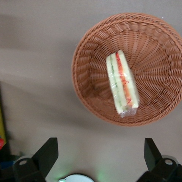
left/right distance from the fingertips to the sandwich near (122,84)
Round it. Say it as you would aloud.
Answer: three centimetres right
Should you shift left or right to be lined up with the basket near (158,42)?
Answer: right
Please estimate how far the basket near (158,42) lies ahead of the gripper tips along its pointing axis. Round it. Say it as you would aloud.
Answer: twenty-three centimetres
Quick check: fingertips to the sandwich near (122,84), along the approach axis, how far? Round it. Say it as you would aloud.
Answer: eighteen centimetres
